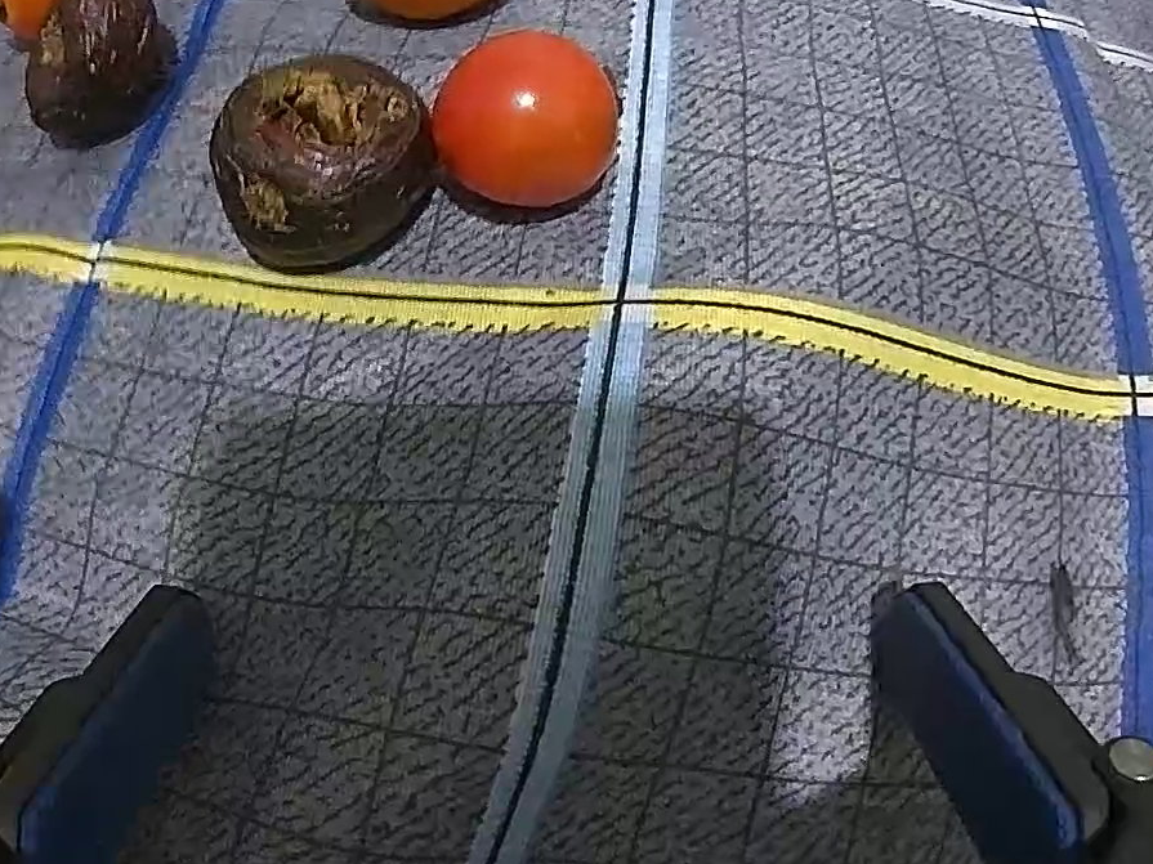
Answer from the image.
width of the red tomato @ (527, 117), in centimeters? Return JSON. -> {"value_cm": 3}
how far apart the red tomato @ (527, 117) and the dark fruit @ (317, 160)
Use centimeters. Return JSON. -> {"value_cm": 3}
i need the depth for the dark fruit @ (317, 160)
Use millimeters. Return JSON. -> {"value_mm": 122}
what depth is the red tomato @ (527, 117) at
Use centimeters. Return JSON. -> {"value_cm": 12}
